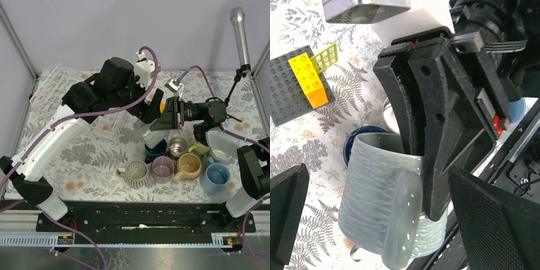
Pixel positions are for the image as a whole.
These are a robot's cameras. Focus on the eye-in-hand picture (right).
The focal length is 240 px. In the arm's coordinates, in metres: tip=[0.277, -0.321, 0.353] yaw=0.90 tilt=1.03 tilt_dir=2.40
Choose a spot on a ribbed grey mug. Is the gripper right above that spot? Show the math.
Ribbed grey mug: at (382, 207)
Spot straight below the gripper: (371, 169)
Error right in the picture ≈ 0.009 m
Error up in the picture ≈ -0.029 m
Picture right, in the arm's axes = (cos(yaw), sin(yaw)) = (cos(0.90), sin(0.90)) = (0.622, 0.783)
Picture up, in the arm's axes = (-sin(yaw), cos(yaw)) = (-0.783, 0.622)
Move = error right · picture right + error up · picture up = 0.009 · (0.622, 0.783) + (-0.029) · (-0.783, 0.622) = (0.028, -0.011) m
Target = tip + move = (0.277, -0.321) + (0.028, -0.011) = (0.305, -0.332) m
Distance to move = √(0.028² + (-0.011)²) = 0.030 m
Lined up (within 0.02 m)? 0.030 ≥ 0.02, so no
